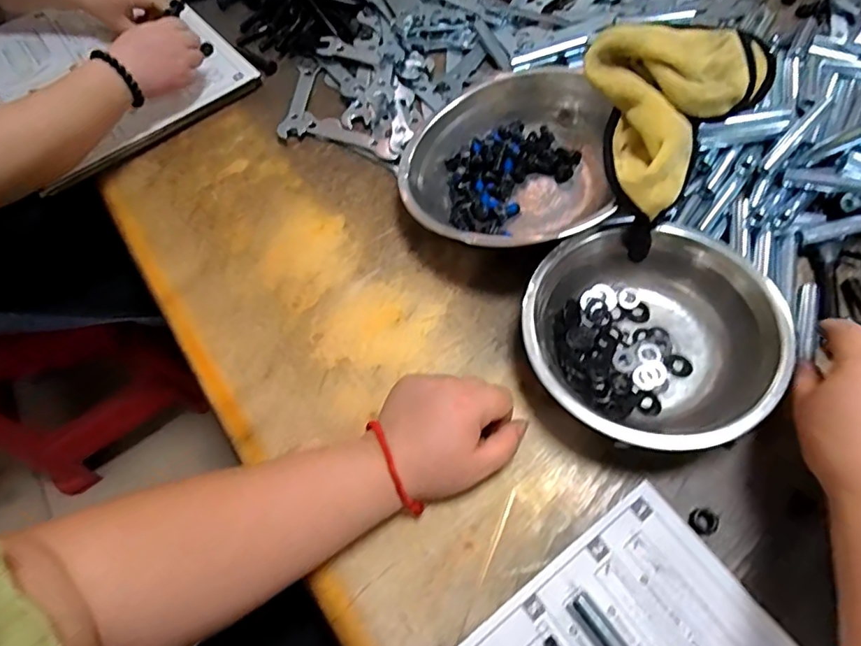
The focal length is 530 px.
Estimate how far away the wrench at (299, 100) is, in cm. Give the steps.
Edges: (314, 64), (285, 142)
Actual size across the view ≈ 10.1 cm
Size in the image = √((314 − 285)² + (142 − 64)²) = 83 px
Distance = focal length × actual size ÷ size in the image = 530 × 10.1 ÷ 83 = 64.5 cm
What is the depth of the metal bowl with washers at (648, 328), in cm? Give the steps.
Edges: (520, 333), (795, 333)
Actual size across the view ≈ 21.9 cm
Size in the image = 795 − 520 = 275 px
Distance = focal length × actual size ÷ size in the image = 530 × 21.9 ÷ 275 = 42.2 cm
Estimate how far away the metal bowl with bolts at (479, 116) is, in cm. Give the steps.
Edges: (400, 197), (615, 197)
Actual size across the view ≈ 20.8 cm
Size in the image = 615 − 400 = 215 px
Distance = focal length × actual size ÷ size in the image = 530 × 20.8 ÷ 215 = 51.3 cm
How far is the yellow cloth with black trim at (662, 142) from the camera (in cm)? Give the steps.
Edges: (639, 23), (639, 262)
Actual size across the view ≈ 21.7 cm
Size in the image = 262 − 23 = 239 px
Distance = focal length × actual size ÷ size in the image = 530 × 21.7 ÷ 239 = 48.1 cm
